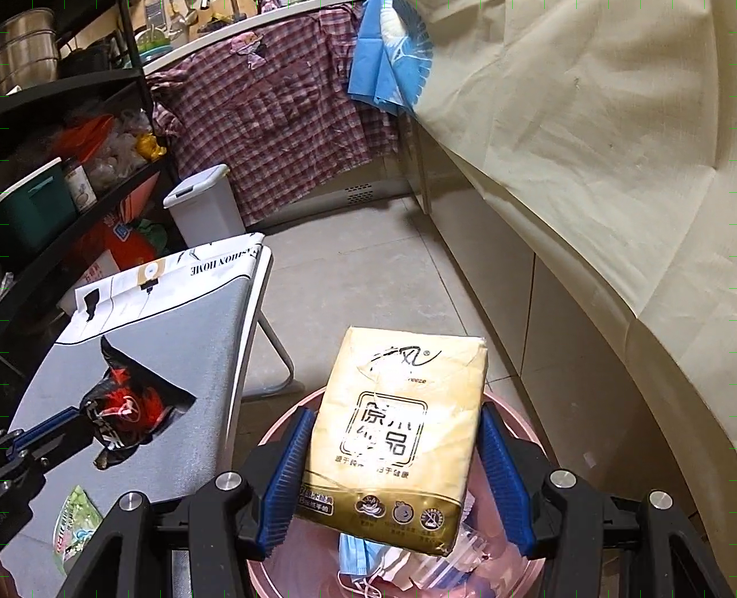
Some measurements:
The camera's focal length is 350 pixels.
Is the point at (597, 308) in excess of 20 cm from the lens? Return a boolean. False
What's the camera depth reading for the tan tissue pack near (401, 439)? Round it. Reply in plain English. About 10 cm.
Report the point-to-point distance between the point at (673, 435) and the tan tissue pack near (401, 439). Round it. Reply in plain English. About 11 cm apart.
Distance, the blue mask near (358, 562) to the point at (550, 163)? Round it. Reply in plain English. About 41 cm.
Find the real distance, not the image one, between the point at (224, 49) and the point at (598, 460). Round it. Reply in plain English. Around 138 cm.
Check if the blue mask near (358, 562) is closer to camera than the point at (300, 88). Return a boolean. True
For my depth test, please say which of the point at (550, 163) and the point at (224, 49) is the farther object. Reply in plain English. It's the point at (224, 49).
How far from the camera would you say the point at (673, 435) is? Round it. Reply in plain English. Approximately 9 cm.
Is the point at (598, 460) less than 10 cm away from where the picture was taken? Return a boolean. False
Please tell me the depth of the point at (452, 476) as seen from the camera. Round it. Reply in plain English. Approximately 9 cm.
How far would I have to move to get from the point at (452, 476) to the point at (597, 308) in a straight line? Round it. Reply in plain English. ~11 cm
